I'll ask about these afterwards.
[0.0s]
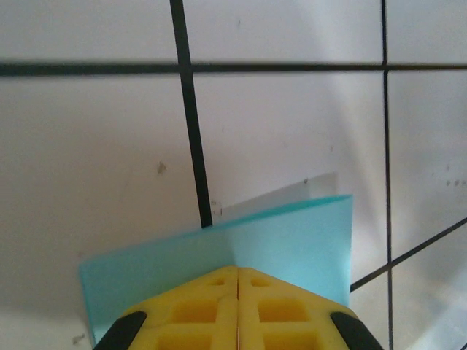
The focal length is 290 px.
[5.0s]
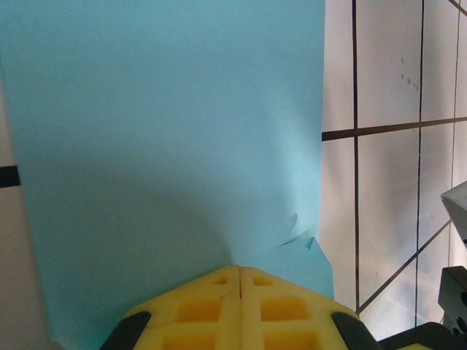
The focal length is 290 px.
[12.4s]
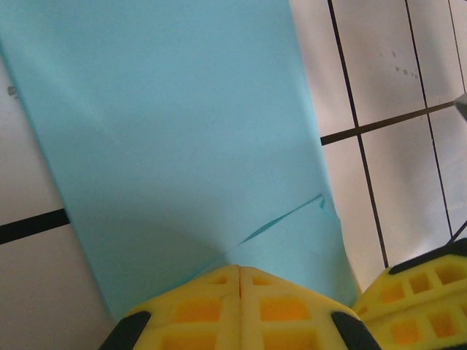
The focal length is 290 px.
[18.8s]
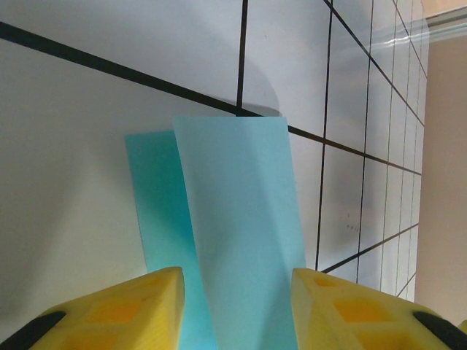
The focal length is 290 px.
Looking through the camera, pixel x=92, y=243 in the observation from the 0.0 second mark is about 7.6 centimetres away.
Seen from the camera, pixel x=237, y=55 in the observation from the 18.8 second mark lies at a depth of 13.5 centimetres.
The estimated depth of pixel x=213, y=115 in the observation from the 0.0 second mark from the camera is 9.0 centimetres.
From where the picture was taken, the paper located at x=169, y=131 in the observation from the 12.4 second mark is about 8.8 centimetres away.
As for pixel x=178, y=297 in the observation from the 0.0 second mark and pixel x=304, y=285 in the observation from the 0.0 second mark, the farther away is pixel x=304, y=285 in the observation from the 0.0 second mark.
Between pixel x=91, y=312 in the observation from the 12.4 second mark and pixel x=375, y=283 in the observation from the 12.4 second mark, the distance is 12.0 centimetres.
